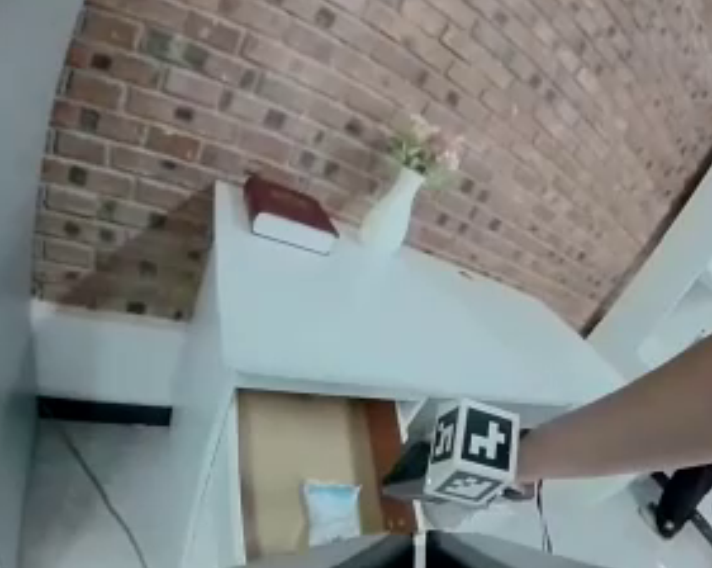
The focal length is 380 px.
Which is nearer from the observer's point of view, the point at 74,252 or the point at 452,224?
the point at 74,252

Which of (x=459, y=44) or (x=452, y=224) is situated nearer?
(x=459, y=44)

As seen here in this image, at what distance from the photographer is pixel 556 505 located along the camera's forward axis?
1530 mm

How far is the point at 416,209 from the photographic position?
1.14m

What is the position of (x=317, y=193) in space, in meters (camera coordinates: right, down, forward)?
(-0.101, -0.236, 1.018)

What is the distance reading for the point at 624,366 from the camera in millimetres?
1581

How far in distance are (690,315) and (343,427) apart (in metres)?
2.44

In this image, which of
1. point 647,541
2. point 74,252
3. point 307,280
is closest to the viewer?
point 307,280

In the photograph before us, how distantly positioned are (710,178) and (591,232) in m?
0.78

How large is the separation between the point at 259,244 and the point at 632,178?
154.1 cm

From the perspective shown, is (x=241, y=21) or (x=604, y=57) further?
(x=604, y=57)

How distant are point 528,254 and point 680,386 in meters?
1.26

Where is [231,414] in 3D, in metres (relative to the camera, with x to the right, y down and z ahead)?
(-0.176, 0.175, 0.507)

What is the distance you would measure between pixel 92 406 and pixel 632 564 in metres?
2.48

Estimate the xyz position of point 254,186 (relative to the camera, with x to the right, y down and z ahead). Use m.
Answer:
(-0.219, -0.211, 0.833)

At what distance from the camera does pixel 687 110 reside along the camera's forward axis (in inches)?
49.44

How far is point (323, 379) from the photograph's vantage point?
1.493 feet

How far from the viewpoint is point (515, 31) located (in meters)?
0.92

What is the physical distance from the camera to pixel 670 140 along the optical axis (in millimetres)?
1317

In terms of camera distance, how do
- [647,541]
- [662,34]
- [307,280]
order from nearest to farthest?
[307,280], [662,34], [647,541]

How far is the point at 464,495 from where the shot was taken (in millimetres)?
329

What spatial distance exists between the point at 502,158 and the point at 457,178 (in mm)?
170

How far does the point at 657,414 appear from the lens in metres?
0.24
